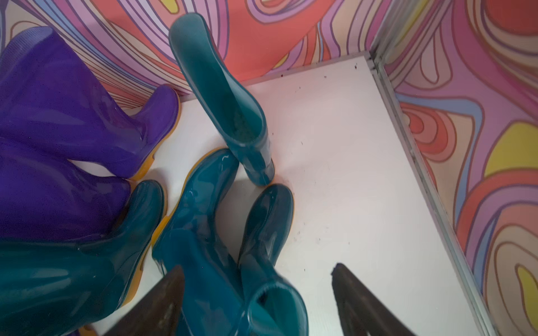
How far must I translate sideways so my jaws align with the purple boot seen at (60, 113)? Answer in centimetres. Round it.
Left by 29 centimetres.

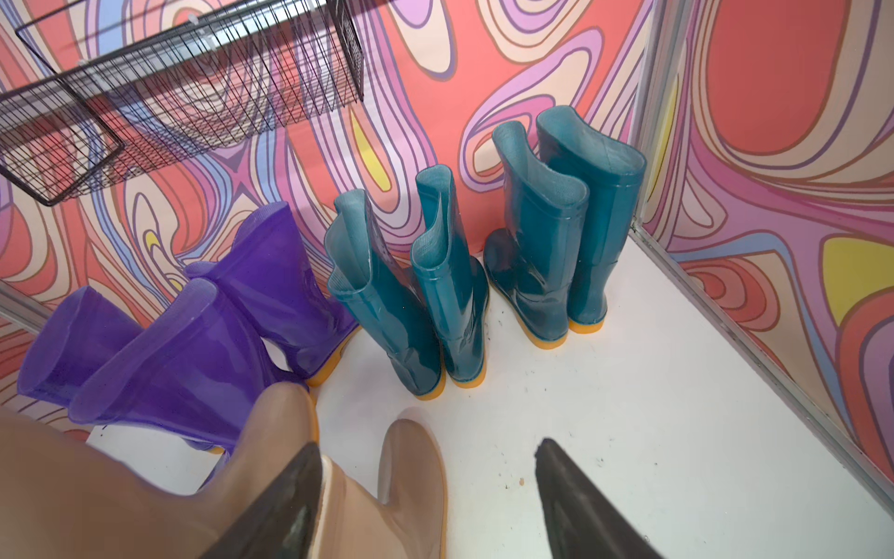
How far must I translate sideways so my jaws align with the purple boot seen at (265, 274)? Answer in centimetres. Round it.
Left by 22 centimetres.

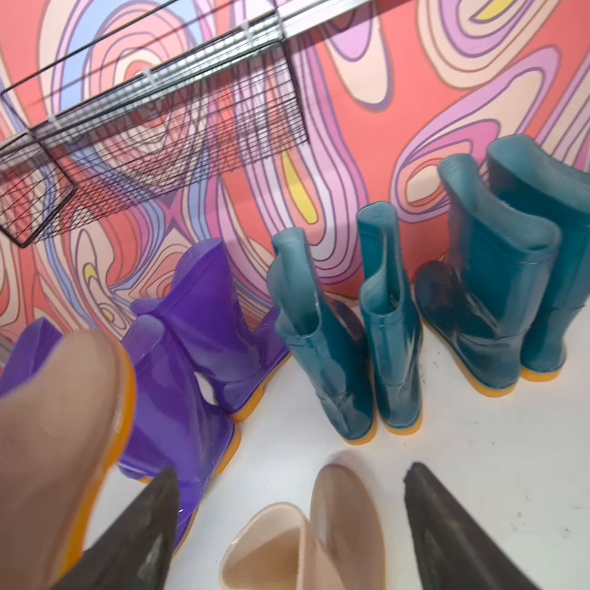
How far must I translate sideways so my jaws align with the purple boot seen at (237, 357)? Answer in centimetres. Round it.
Left by 9 centimetres.

